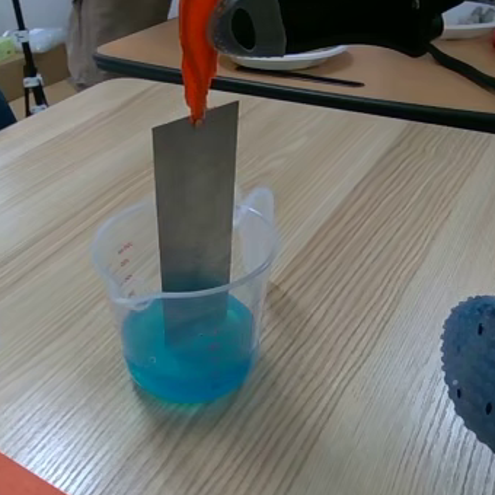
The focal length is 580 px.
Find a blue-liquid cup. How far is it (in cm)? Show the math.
Location: (198, 363)
Edge pixels: (113, 309), (265, 291)
Size in the image = sqrt((265 - 113)^2 + (309 - 291)^2) = 153 px
Real size: about 7.5 cm
Depth = focal length * real size / size in the image = 580 * 7.5 / 153 = 28.4 cm
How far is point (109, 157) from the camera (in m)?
0.58
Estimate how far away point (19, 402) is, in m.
0.32
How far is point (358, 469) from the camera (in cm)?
27.4
